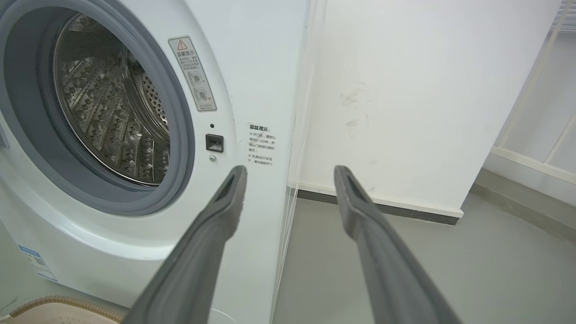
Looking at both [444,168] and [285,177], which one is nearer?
[285,177]

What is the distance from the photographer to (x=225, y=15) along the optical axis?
20.3 cm

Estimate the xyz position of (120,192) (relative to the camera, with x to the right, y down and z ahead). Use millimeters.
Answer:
(-307, 62, 405)

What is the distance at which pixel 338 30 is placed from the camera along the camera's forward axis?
2.367ft

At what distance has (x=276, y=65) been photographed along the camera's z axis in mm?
214

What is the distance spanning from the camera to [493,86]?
708mm

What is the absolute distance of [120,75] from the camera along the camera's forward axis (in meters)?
0.633

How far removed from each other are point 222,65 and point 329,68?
2.090ft

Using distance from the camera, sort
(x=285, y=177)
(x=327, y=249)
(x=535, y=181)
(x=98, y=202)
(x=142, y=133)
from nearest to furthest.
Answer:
(x=285, y=177) → (x=98, y=202) → (x=142, y=133) → (x=327, y=249) → (x=535, y=181)

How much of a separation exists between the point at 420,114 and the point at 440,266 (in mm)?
530

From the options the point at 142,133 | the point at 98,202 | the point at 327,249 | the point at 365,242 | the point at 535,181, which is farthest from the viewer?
the point at 535,181

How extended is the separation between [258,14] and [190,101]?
0.128m

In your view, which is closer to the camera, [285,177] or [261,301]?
[285,177]

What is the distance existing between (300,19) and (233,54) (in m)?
0.071

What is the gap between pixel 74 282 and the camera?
0.496m

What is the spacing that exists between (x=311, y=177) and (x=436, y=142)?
49.3 cm

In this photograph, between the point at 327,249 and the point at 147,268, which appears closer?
the point at 147,268

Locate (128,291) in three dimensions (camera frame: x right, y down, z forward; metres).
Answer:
(-0.337, 0.284, 0.459)

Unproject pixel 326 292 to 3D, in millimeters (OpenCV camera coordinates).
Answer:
(112, 378, 622)

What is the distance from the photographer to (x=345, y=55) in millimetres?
751

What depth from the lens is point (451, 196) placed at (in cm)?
89.1

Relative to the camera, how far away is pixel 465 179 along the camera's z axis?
0.852m

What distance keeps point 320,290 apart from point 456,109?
0.751 m
